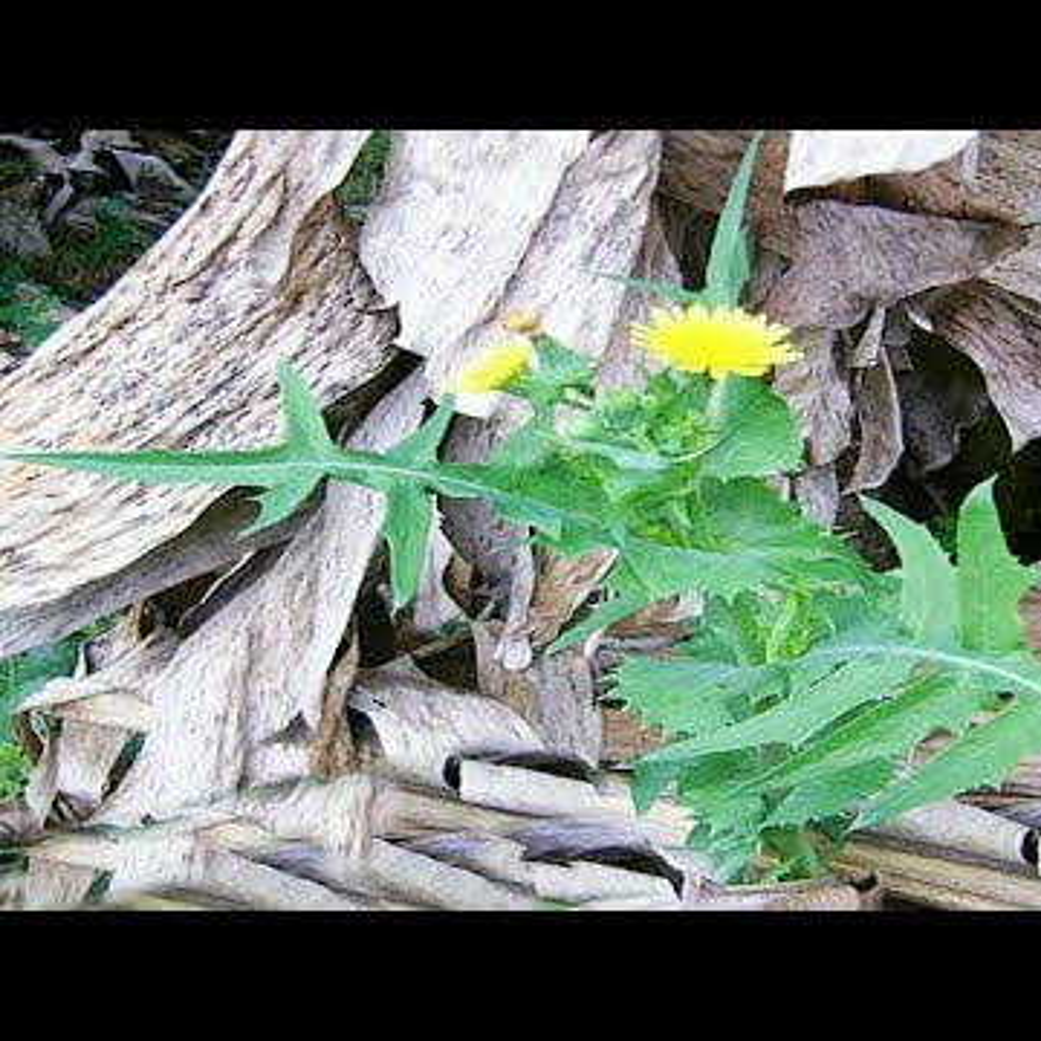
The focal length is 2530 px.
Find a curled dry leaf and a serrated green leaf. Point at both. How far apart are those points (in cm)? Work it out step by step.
Curled dry leaf: at (261, 652), depth ≈ 51.7 cm
Serrated green leaf: at (799, 709), depth ≈ 36.9 cm
Gap in the image plane ≈ 10.4 cm
Depth gap = 51.7 − 36.9 = 14.8 cm
Distance = √(gap in the image plane² + depth gap²) = √(10.4² + 14.8²) = 18.1 cm
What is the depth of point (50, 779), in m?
0.512
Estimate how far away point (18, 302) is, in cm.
62.3
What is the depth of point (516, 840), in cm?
46.7
